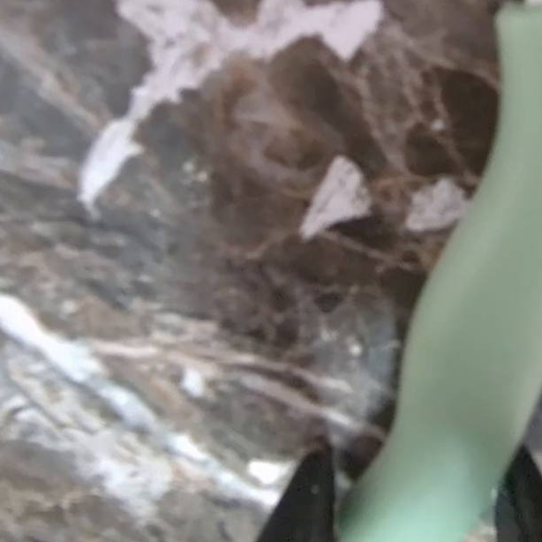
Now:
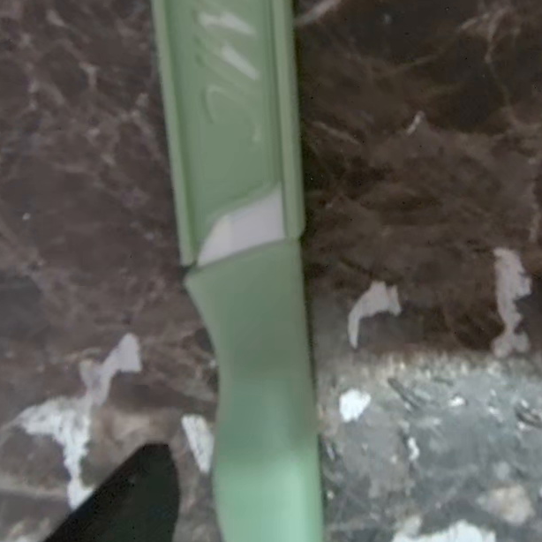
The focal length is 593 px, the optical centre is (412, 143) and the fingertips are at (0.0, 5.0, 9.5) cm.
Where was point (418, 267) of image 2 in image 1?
out of view
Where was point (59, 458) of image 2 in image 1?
[132, 79]
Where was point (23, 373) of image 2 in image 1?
out of view
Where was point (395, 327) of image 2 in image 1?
out of view
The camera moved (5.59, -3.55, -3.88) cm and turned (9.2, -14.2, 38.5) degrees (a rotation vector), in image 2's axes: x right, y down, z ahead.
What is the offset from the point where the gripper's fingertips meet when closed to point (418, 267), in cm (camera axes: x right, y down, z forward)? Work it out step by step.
Match in image 1: out of view, so can't triangulate
Depth ≈ 10.2 cm
Right of the camera = (x − centre x) × depth ÷ focal length = (418 − 412) × 10.2 ÷ 593 = 0.1 cm
Down from the camera = (y − centre y) × depth ÷ focal length = (267 − 143) × 10.2 ÷ 593 = 2.1 cm
From the fingertips = (right, down, depth) − fingertips = (0.1, 2.1, 10.2) − (0.0, 5.0, 9.5) = (0.1, -2.9, 0.7) cm
Between the fingers? no
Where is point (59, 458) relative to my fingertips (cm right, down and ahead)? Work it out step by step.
Match in image 1: (132, 79)
Lens distortion: small
With the camera's turn undone = (132, 79) rotated by (-9.2, 14.2, -38.5) degrees = (333, 300)
Shift in x = 333 − 59 = 274 px
Pixels from centre = 333 − 412 = -79 px
Depth = (focal length × move right − pixels from centre × move ahead) ÷ shift = (593 × 5.59 − (-79) × (-3.88)) ÷ 274 = (3314.87 − 306.52) ÷ 274 = 3008.35 ÷ 274 = 11.0 cm
Right of the camera ≈ -6.6 cm
Down from the camera ≈ 5.4 cm
From the fingertips = (right, down, depth) − fingertips = (-6.6, 5.4, 11.0) − (0.0, 5.0, 9.5) = (-6.6, 0.4, 1.5) cm
Between the fingers? no
